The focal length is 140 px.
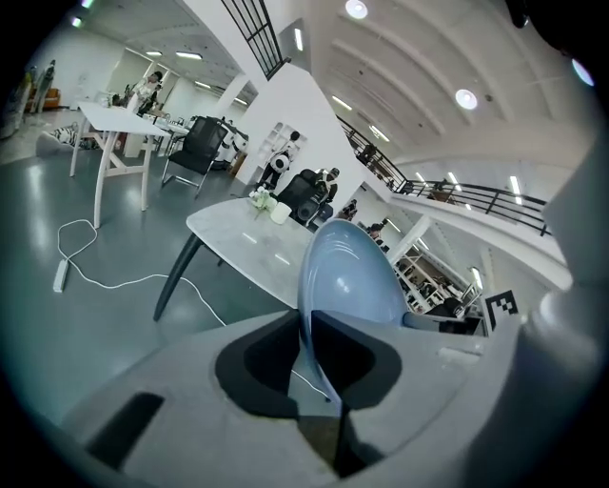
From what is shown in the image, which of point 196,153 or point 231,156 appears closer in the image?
point 196,153

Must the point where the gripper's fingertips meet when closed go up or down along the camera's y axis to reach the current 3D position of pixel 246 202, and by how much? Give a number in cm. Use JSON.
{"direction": "up", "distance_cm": 24.9}

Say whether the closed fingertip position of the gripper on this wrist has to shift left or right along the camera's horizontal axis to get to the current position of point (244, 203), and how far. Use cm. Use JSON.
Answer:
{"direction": "left", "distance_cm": 31.2}

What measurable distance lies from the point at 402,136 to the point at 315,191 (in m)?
7.554

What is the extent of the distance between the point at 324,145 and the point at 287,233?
3.745m

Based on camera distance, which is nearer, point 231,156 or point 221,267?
point 221,267

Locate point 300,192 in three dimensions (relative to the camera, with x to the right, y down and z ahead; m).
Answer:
(-0.059, -0.656, 1.923)

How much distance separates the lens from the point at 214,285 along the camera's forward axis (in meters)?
0.992

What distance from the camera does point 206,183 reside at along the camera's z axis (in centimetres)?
218.5

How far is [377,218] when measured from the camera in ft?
21.397

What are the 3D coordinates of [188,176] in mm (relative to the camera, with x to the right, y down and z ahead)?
(-1987, -1082, 1962)

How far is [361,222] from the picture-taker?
258.78 inches

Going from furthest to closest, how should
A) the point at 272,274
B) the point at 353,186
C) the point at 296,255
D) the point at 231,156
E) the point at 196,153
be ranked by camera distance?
the point at 353,186, the point at 231,156, the point at 196,153, the point at 296,255, the point at 272,274

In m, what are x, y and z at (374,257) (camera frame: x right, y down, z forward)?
(0.102, 0.027, 0.197)

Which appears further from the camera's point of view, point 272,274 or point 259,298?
point 259,298

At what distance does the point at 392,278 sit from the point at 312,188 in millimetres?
1837

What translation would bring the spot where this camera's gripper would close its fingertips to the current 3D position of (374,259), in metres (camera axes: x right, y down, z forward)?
(0.094, -0.024, 0.087)

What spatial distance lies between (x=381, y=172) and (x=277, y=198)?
5321 millimetres

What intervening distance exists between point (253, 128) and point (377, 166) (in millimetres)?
4807

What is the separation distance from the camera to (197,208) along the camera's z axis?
1.590 meters

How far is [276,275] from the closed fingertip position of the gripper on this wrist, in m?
0.333

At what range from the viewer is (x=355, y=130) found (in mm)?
4618

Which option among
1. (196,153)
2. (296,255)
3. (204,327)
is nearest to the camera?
(296,255)

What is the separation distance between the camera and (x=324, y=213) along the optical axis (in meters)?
4.022

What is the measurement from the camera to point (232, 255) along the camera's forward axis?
1.223 ft

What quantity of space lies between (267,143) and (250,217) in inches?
148.27

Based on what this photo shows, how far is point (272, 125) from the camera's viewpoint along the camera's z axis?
318.4 cm
